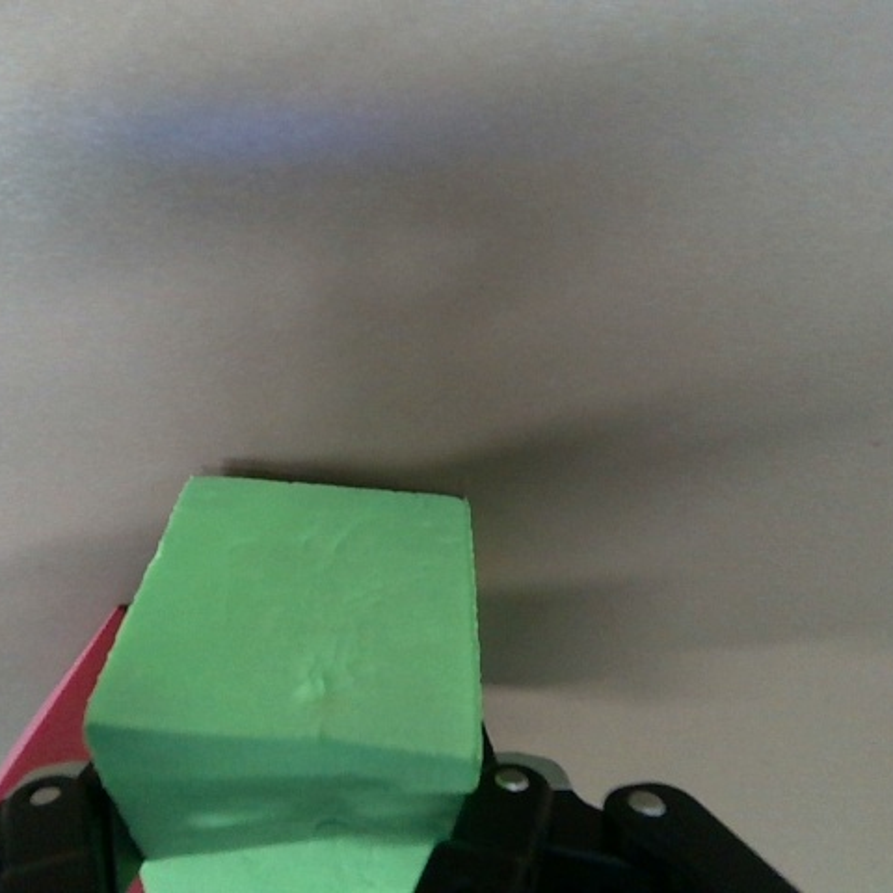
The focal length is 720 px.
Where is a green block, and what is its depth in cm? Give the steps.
Location: (287, 696)
Endpoints: (101, 675), (479, 675)
Apparent span = 479 - 101 = 378 px
Physical span: about 5.9 cm
Distance from the camera = focal length * physical span / apparent span = 720 * 5.9 / 378 = 11.2 cm
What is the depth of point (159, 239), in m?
0.130
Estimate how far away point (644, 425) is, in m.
0.131
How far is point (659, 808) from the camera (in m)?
0.102
